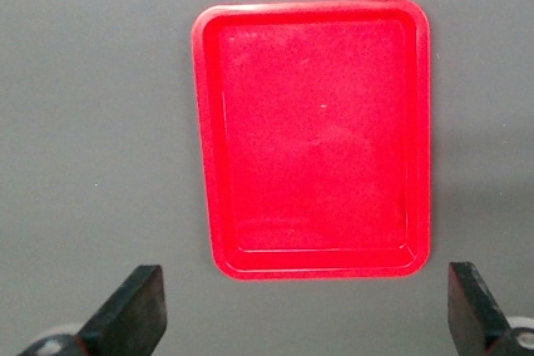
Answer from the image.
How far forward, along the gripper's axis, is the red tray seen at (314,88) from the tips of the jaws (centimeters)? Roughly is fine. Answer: Roughly 42 centimeters
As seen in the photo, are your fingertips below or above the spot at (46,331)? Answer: Above
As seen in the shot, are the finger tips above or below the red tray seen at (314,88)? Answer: Below
